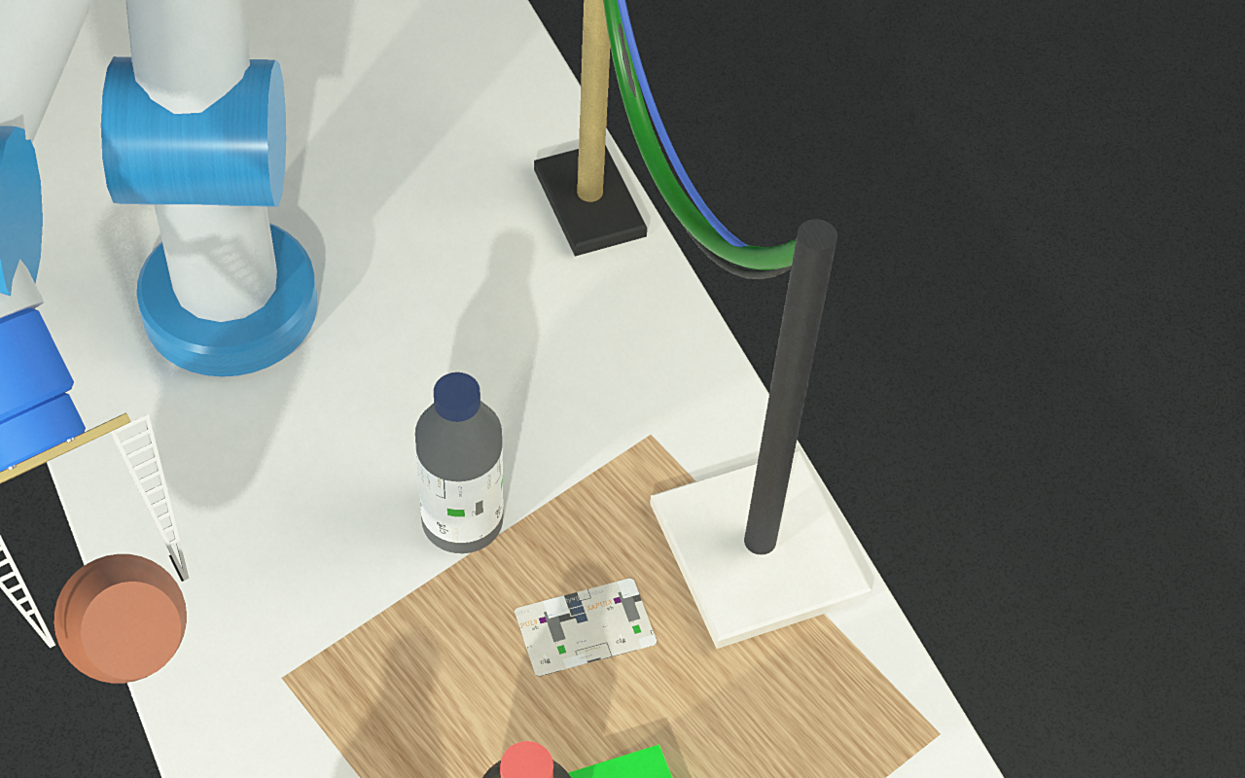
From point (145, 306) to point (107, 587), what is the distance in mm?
434

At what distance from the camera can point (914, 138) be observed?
8.785ft

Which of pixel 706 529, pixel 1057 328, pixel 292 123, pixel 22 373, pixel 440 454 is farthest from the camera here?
pixel 1057 328

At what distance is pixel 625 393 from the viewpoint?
1.504 meters

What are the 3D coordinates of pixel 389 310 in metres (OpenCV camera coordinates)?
(-0.175, -0.059, 1.538)

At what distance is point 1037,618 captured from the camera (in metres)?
2.271

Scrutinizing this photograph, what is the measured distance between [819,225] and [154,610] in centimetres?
42.3

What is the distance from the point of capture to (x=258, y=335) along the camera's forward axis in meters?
1.477

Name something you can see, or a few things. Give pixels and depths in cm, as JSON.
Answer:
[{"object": "card", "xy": [585, 626], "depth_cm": 138.9}]

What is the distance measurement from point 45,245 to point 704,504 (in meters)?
0.549

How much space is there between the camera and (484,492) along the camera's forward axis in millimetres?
1366

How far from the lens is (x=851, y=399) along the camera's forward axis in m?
2.433

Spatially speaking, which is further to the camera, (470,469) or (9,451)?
(470,469)

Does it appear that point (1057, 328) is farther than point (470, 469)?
Yes

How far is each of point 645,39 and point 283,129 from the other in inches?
55.48

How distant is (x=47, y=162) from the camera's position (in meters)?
1.608

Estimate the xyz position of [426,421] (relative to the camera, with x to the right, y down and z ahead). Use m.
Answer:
(-0.128, 0.021, 1.332)

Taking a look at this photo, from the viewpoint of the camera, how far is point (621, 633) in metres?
1.388
